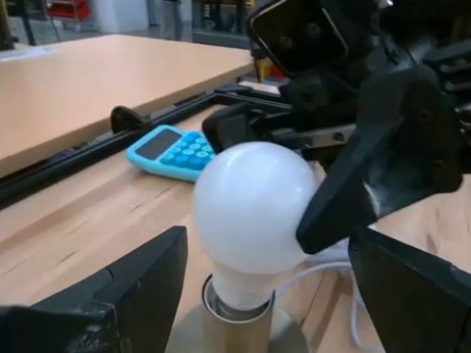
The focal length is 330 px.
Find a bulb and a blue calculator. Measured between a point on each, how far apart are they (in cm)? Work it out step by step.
Bulb: pixel (257, 182), depth ≈ 12.3 cm
Blue calculator: pixel (171, 153), depth ≈ 43.2 cm
Difference in the image plane ≈ 10.5 cm
Depth difference = 43.2 - 12.3 = 30.9 cm
Distance = √(difference in the image plane² + depth difference²) = √(10.5² + 30.9²) = 32.6 cm
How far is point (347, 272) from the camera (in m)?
0.29
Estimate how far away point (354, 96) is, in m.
0.18
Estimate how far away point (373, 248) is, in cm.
9.0
